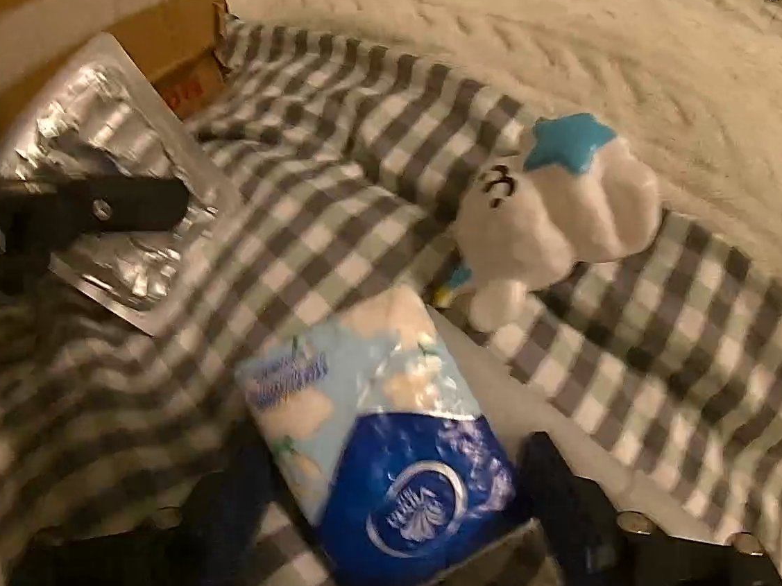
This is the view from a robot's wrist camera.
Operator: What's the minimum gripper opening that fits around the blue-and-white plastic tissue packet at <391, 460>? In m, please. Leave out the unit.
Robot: 0.051
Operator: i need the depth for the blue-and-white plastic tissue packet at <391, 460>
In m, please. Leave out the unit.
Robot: 0.098
